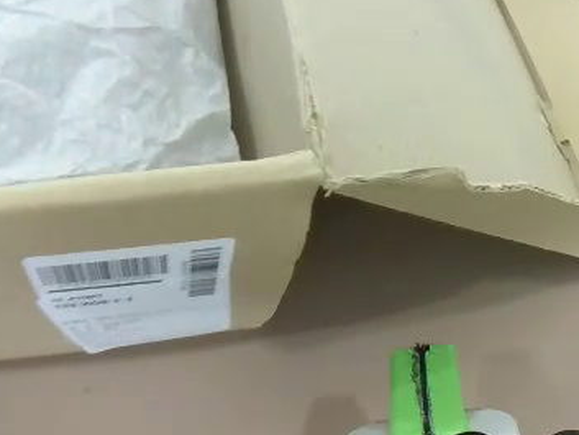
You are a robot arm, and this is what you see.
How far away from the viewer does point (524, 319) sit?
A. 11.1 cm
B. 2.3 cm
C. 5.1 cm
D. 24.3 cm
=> D
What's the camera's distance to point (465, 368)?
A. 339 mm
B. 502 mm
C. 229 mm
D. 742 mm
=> C
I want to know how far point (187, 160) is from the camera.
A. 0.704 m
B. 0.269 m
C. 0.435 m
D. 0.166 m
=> D
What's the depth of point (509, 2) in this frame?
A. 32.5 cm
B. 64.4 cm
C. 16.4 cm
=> A
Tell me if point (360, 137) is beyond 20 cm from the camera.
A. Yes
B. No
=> B
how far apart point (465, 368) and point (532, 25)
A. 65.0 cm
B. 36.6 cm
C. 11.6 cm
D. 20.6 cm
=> D
